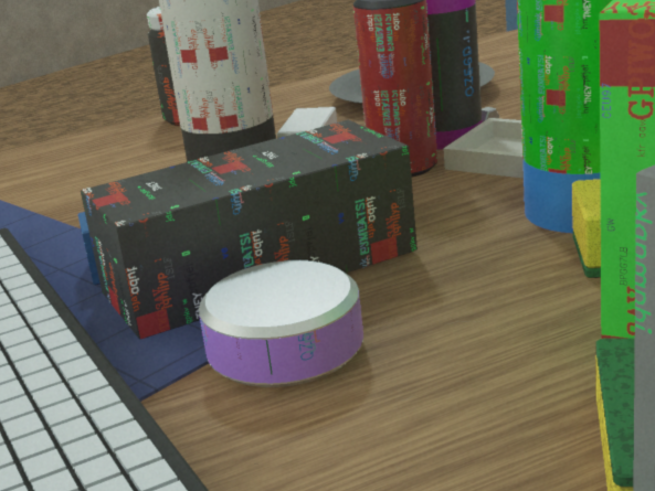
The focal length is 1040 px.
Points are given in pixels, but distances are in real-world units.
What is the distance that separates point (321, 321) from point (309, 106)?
51.1 centimetres

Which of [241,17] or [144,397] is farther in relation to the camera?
[241,17]

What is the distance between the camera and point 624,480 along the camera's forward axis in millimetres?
390

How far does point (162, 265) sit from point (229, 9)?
27.4 centimetres

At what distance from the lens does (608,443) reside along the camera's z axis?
416 millimetres

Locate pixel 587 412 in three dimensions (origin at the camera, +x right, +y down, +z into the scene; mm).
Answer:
(119, 77, 485)

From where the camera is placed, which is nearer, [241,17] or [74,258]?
[74,258]

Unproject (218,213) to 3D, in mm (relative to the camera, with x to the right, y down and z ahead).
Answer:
(-62, -18, 590)

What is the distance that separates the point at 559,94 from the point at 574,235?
88 millimetres

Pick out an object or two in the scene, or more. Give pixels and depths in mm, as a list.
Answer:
- box (249,219): 600 mm
- can (282,323): 516 mm

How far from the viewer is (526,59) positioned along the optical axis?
25.41 inches

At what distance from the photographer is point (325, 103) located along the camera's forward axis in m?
1.005

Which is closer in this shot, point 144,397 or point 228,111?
point 144,397

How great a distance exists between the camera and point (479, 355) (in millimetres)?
541

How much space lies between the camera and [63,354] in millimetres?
550

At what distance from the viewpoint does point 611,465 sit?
1.315 feet

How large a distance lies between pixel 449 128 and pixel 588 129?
0.683ft

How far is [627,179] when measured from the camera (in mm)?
471
